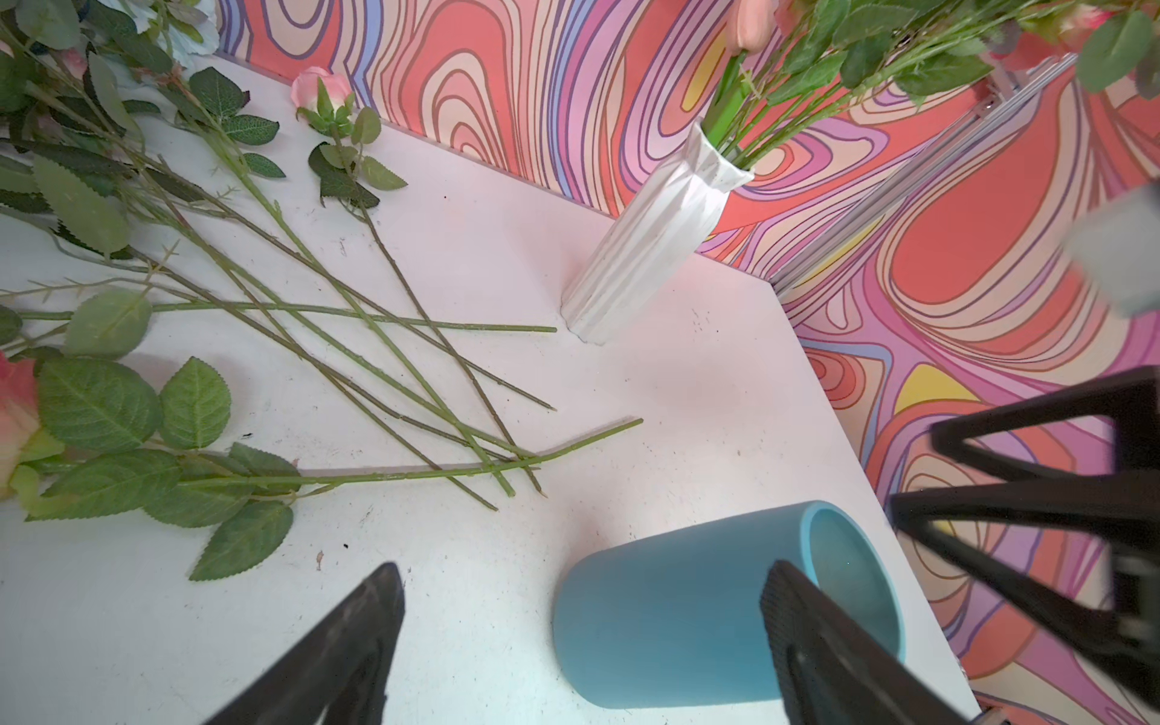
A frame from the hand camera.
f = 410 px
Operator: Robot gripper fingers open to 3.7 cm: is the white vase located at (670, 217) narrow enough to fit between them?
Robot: No
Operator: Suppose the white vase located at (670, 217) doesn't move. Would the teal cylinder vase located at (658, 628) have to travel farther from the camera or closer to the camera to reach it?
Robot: Farther
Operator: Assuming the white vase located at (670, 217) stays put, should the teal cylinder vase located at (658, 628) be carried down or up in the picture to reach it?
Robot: Up
